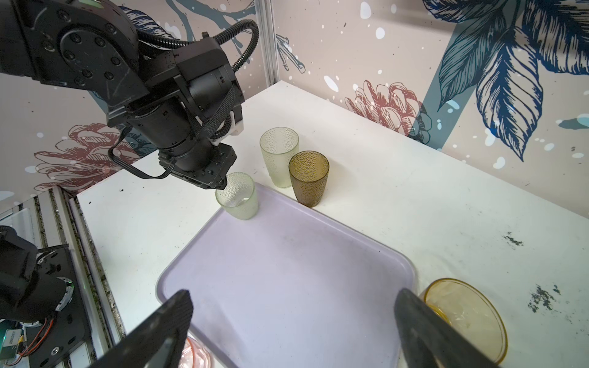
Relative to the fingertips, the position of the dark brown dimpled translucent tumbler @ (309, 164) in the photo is higher.
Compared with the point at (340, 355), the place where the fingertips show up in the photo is higher.
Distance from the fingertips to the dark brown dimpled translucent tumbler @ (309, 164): 35 cm.
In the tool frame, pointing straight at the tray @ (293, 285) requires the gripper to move down.
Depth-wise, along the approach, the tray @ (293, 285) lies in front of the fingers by 18 cm.
